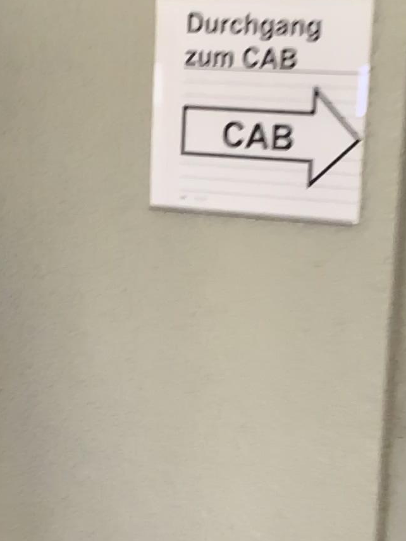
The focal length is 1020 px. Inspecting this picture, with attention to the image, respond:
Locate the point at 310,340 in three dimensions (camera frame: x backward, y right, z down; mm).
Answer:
(-976, 104, 68)

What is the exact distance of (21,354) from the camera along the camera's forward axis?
1086 mm

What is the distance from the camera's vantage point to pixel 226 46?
967 millimetres

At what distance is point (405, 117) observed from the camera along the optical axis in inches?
36.1

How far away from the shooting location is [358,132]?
0.93 m

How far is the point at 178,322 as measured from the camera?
3.36 ft

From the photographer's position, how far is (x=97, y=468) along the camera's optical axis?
107 cm

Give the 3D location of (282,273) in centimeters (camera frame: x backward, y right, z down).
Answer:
(-98, 8, 0)

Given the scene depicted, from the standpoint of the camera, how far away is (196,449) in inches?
40.6

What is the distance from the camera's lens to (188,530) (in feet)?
3.44

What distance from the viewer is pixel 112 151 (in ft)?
3.36
